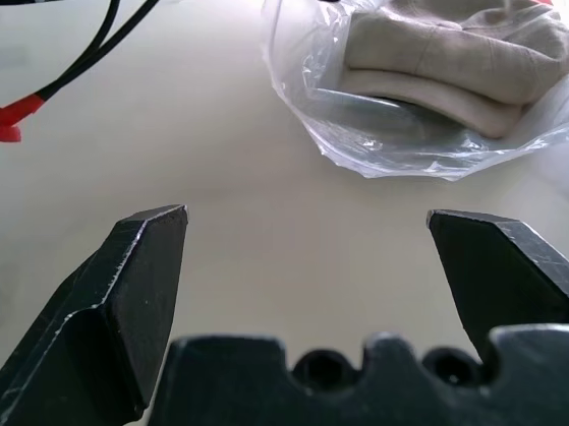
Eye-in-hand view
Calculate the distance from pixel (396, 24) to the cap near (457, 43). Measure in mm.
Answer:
46 mm
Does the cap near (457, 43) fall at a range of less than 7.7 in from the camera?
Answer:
No
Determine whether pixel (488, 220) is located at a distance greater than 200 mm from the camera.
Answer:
No
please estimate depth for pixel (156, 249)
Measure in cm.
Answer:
7.8 cm
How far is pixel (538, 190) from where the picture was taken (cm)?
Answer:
25.4 cm
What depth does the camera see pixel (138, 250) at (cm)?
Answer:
7.0 cm
